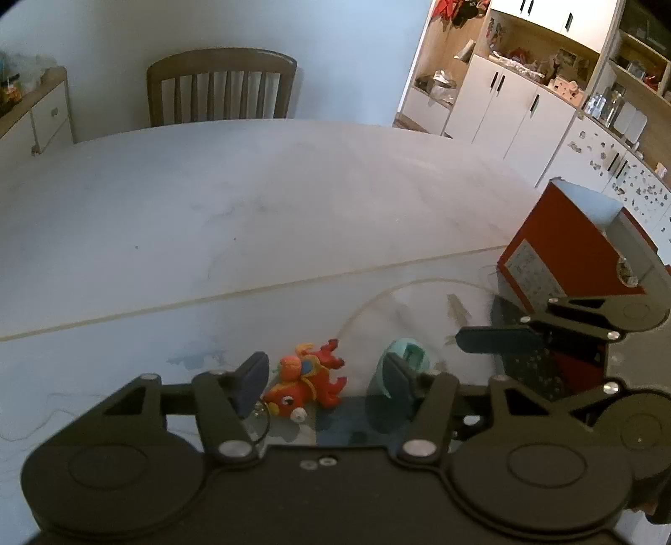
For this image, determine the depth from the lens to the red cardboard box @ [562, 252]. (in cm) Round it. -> 21
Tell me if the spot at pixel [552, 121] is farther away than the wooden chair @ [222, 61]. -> Yes.
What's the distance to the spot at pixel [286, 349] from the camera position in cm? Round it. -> 19
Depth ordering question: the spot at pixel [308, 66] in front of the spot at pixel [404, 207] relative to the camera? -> No.
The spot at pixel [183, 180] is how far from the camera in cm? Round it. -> 27
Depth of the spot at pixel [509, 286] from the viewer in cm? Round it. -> 27
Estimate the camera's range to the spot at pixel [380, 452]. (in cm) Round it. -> 6
